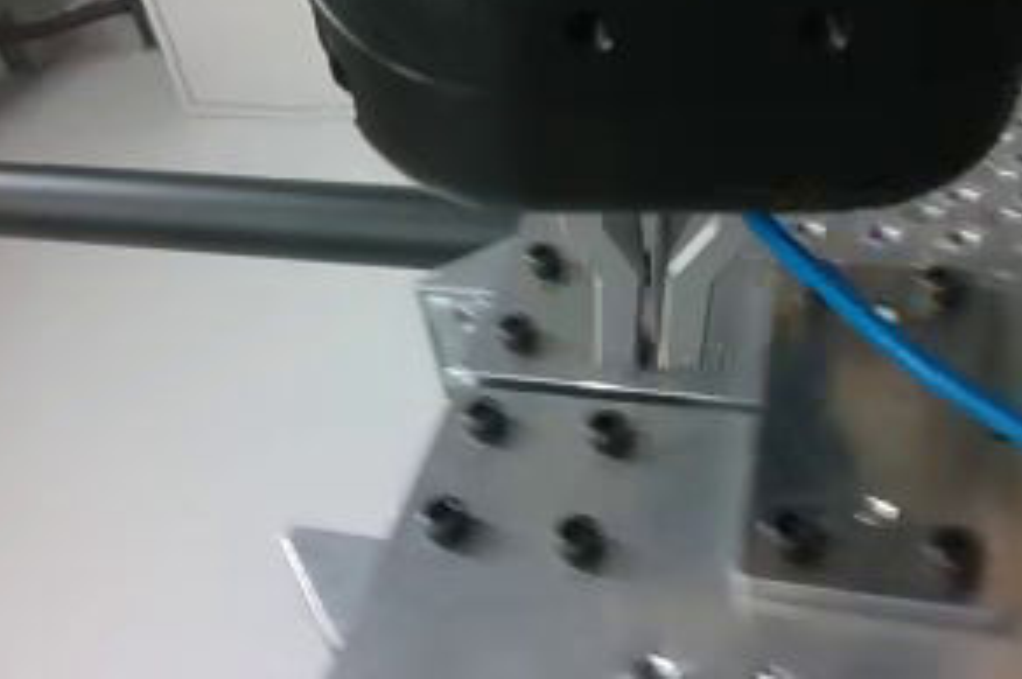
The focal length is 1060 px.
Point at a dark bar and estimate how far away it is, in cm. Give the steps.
Pixel: (246, 215)
Endpoints: (163, 247), (168, 174)
Apparent size = √((168 - 163)² + (247 - 174)²) = 73 px
Actual size ≈ 2.8 cm
Distance = focal length · actual size / apparent size = 1060 · 2.8 / 73 = 40.7 cm
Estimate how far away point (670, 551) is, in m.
0.218
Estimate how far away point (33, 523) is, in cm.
117.2
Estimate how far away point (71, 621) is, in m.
1.073
